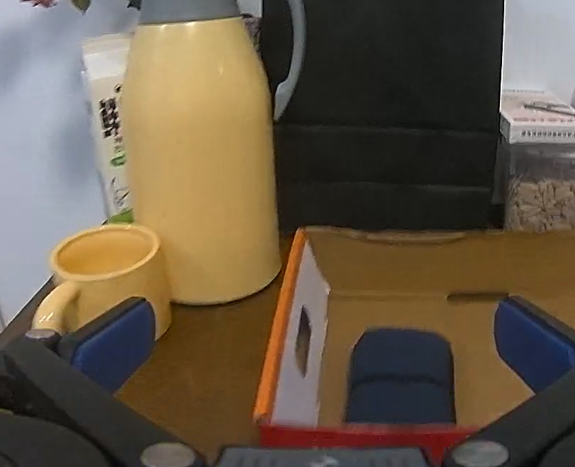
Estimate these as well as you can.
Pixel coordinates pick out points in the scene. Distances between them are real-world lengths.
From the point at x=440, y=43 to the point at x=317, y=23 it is 5.1 inches.
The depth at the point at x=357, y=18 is 20.1 inches.
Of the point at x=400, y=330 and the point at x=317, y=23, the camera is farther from the point at x=317, y=23.
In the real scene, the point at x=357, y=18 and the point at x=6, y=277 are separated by 29.7 inches, point to point.
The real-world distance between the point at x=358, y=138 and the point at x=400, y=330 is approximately 9.4 inches.
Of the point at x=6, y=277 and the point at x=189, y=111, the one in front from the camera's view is the point at x=189, y=111.
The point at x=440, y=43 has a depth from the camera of 19.6 inches.
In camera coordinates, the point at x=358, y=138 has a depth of 22.0 inches.
